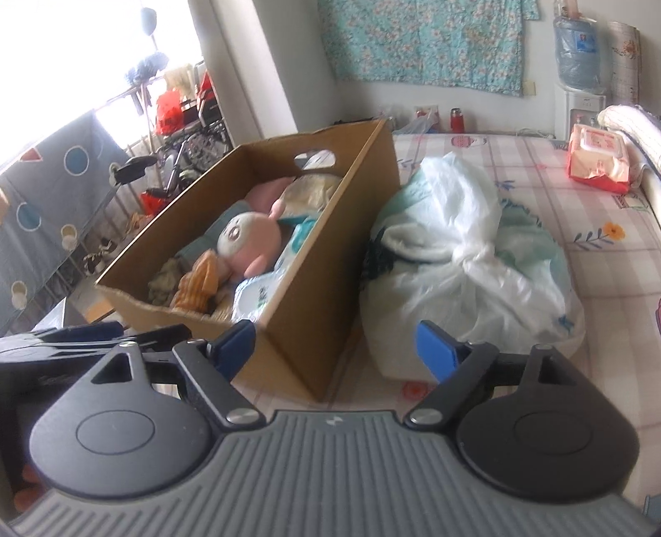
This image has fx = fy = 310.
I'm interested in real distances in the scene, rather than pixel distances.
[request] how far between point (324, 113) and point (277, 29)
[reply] Estimated: 624 millimeters.
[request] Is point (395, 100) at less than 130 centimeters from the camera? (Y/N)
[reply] N
